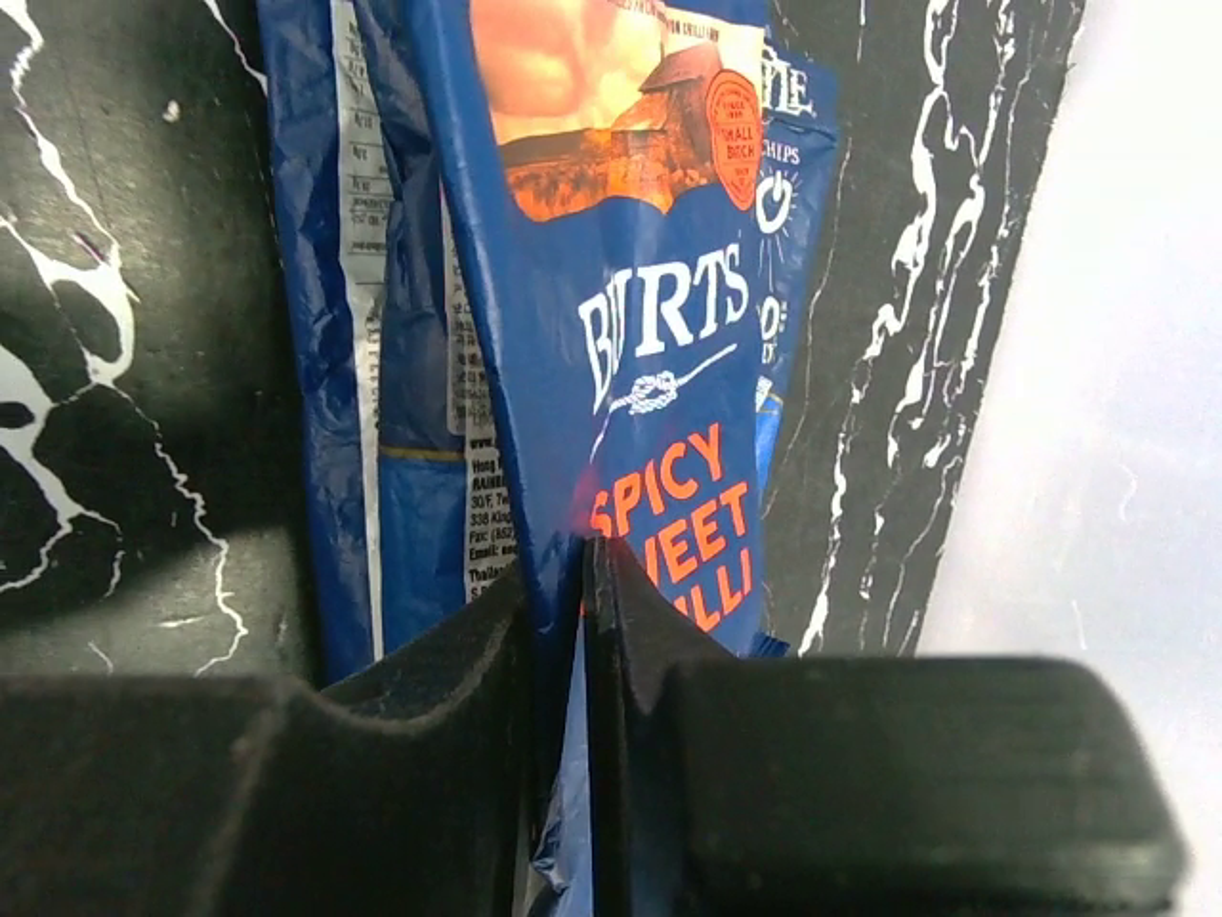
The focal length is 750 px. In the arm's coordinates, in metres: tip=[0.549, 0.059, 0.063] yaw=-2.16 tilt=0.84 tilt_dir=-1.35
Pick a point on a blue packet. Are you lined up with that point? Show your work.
Blue packet: pixel (799, 86)
Spot straight below the gripper: (458, 486)
Error right in the picture ≈ 0.099 m
Error up in the picture ≈ 0.098 m
Picture right, in the arm's axes = (cos(yaw), sin(yaw)) = (cos(-2.16), sin(-2.16)) = (-0.556, -0.831)
Picture up, in the arm's axes = (-sin(yaw), cos(yaw)) = (0.831, -0.556)
Move = error right × picture right + error up × picture up = 0.099 × (-0.556, -0.831) + 0.098 × (0.831, -0.556) = (0.026, -0.137) m
Goal = tip + move = (0.549, 0.059) + (0.026, -0.137) = (0.575, -0.078) m
Length of the move = √(0.026² + (-0.137)²) = 0.139 m
Lined up (within 0.02 m)? 0.139 ≥ 0.02, so no
